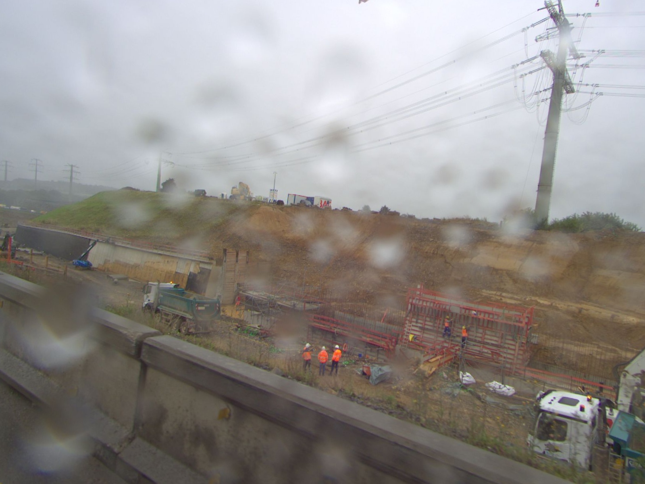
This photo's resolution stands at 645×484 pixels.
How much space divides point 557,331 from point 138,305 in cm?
4410

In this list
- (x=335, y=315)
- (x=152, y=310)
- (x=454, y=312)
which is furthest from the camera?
(x=335, y=315)

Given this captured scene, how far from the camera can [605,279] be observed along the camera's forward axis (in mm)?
47149

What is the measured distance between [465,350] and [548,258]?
2805cm

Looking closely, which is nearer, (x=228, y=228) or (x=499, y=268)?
(x=499, y=268)

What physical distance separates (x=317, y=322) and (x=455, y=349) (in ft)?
45.3

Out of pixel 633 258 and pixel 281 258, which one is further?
pixel 281 258

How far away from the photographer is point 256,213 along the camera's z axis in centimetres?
6977

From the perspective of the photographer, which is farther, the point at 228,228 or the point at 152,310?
the point at 228,228

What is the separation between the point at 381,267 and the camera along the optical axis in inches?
2312

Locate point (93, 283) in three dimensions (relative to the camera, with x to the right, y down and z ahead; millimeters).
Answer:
(-32640, 5757, 58553)

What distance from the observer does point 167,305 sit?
35742 millimetres

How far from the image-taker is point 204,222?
7377cm

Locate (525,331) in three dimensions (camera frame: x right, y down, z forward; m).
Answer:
(15.68, 6.67, 29.78)

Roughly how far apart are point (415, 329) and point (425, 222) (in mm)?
35289

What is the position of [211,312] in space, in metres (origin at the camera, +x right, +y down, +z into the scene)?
(-9.36, 5.70, 33.95)

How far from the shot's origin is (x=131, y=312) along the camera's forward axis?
135 feet

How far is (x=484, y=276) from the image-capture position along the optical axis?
52.8m

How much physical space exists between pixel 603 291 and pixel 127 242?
7291cm

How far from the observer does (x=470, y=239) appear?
59.8m

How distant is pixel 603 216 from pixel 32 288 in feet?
269

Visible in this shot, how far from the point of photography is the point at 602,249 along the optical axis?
5052 centimetres

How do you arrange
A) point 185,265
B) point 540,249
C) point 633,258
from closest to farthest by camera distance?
point 633,258 < point 540,249 < point 185,265
